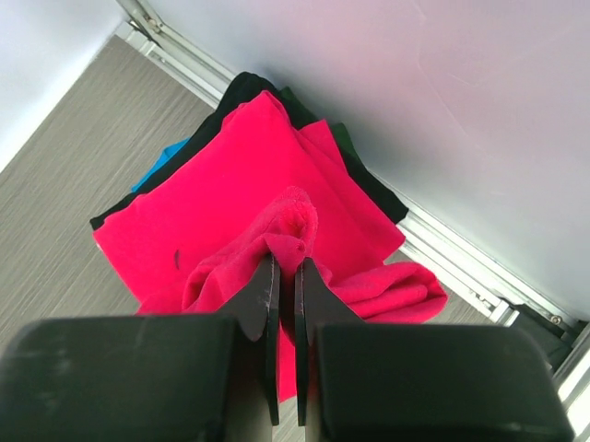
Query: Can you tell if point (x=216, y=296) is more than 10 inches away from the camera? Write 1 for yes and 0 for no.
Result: 0
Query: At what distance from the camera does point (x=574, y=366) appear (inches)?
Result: 15.0 inches
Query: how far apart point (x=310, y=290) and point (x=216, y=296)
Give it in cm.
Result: 7.1 centimetres
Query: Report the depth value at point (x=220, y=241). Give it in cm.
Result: 35.3 centimetres
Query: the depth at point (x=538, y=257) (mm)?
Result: 341 millimetres
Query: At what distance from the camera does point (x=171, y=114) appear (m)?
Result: 0.493 metres
